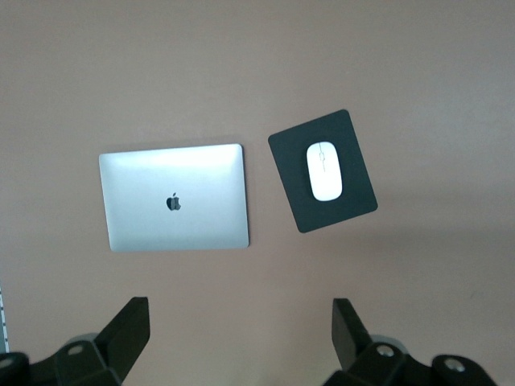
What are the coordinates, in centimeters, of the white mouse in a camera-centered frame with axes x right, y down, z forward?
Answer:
(11.3, -7.8, 58.3)
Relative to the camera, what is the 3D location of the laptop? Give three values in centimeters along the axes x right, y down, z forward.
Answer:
(-18.1, 0.5, 64.4)
